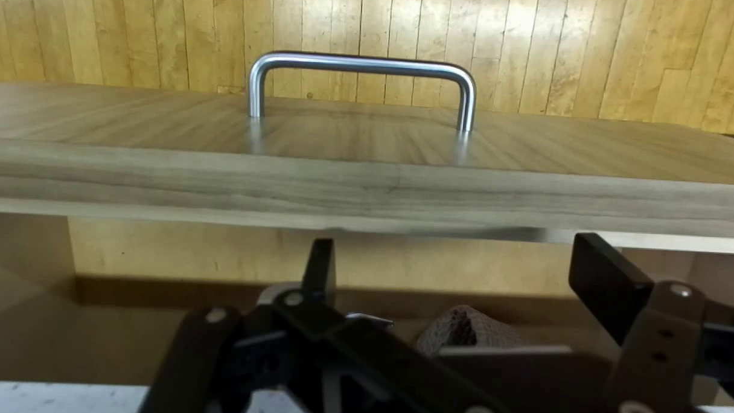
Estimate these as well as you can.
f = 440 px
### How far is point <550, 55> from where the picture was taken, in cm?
I'd estimate 93.9 centimeters.

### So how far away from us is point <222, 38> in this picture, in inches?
Roughly 35.5 inches.

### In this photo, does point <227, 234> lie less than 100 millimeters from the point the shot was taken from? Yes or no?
No

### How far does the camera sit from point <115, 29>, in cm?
The depth is 89.0 centimeters.

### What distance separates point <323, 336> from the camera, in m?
Roughly 0.095 meters.

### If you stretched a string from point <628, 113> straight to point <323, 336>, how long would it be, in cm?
roughly 110.3 centimeters

